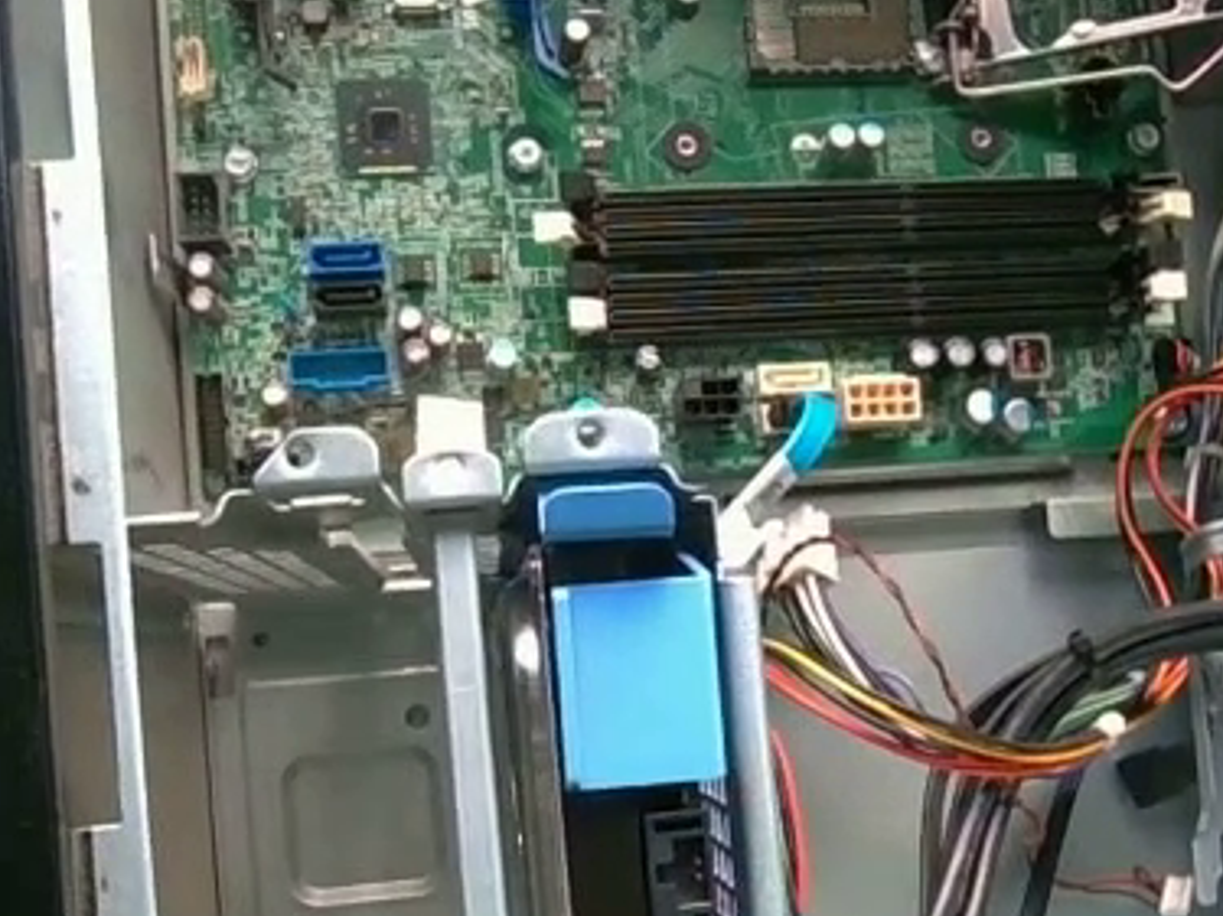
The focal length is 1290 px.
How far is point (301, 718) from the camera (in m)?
0.311
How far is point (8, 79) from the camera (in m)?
0.142
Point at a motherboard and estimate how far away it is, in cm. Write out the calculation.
Location: (559, 109)
Opposite edges: (176, 153), (1164, 134)
Apparent span = √((1164 - 176)² + (153 - 134)²) = 988 px
Actual span ≈ 24.4 cm
Distance from the camera = focal length × actual span / apparent span = 1290 × 24.4 / 988 = 31.9 cm
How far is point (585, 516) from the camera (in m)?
0.161
